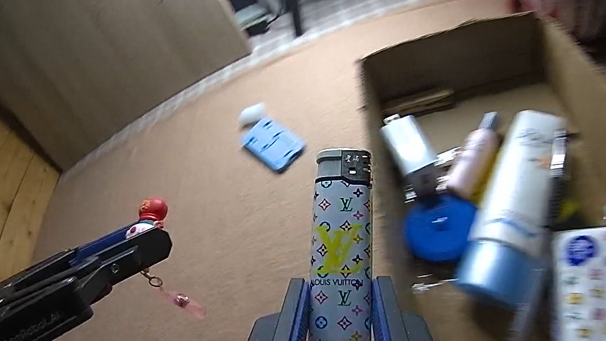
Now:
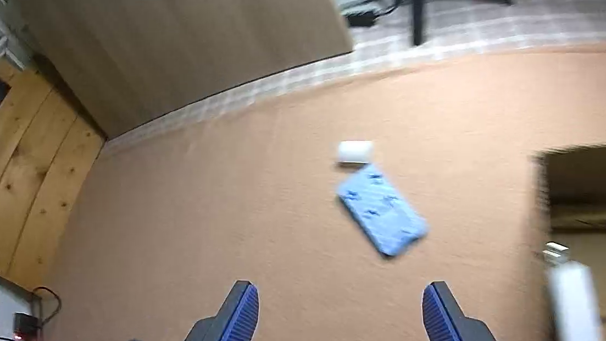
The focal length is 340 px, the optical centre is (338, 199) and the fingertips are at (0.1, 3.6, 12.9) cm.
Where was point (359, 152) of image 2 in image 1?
[255, 112]
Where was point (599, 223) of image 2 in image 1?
[432, 102]
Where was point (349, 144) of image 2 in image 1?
[248, 109]
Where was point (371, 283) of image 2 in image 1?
[270, 193]
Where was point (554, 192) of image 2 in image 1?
[391, 91]
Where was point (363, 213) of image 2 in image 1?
[260, 148]
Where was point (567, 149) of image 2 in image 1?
[379, 52]
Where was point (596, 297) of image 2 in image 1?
[430, 142]
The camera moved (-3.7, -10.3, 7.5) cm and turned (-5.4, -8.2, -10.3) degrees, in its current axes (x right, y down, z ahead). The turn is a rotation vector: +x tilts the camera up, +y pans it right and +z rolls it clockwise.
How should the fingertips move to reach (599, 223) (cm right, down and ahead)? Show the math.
Match in image 1: (432, 102)
Lens distortion: too large to triangulate
Estimated depth ≈ 17.7 cm
Right of the camera ≈ 17.4 cm
Down from the camera ≈ 1.6 cm
Offset = (right, down, depth) - fingertips = (17.4, 1.6, 17.7) - (0.1, 3.6, 12.9) = (17.3, -2.0, 4.8) cm
Between the fingers? no
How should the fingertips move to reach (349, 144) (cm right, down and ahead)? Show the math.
Match in image 1: (248, 109)
Lens distortion: too large to triangulate
Estimated depth ≈ 29.9 cm
Right of the camera = (x - centre x) × depth / focal length = (349 - 338) × 29.9 / 340 = 1.0 cm
Down from the camera = (y - centre y) × depth / focal length = (144 - 199) × 29.9 / 340 = -4.8 cm
Offset = (right, down, depth) - fingertips = (1.0, -4.8, 29.9) - (0.1, 3.6, 12.9) = (0.9, -8.4, 17.0) cm
Between the fingers? no
